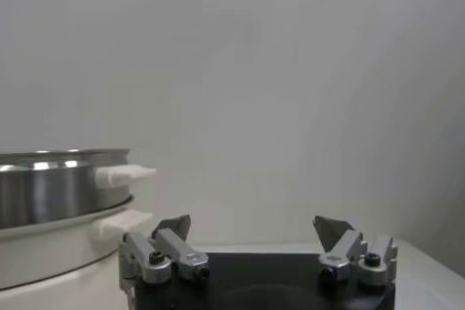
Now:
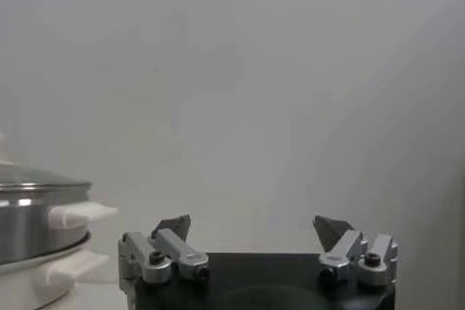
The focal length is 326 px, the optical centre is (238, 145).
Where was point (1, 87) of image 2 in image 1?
[32, 73]
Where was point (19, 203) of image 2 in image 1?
[66, 164]
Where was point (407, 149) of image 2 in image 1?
[440, 92]
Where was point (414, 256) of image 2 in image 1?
[453, 201]
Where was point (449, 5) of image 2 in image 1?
out of view
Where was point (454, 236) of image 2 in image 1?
out of view
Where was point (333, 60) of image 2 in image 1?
[354, 7]
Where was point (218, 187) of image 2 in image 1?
[248, 148]
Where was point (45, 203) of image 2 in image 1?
[90, 164]
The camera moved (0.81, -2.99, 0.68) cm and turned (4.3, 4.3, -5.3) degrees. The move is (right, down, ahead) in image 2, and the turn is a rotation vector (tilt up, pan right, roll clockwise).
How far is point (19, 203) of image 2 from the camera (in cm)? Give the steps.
In image 1: (66, 164)
Lens distortion: small
Corrected for the turn = (66, 164) rotated by (-4.3, -4.3, 5.3) degrees = (30, 172)
Shift in y = 172 - 203 = -31 px
Pixels from centre = 172 - 145 = 27 px
Depth = (focal length × move down - pixels from centre × move ahead) / shift = (326 × (-2.99) - 27 × 0.68) / (-31) = (-974.74 - 18.36) / (-31) = -993.1 / (-31) = 32.0 cm
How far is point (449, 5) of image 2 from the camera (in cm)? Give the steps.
In image 1: out of view, so can't triangulate
Depth ≈ 73.7 cm
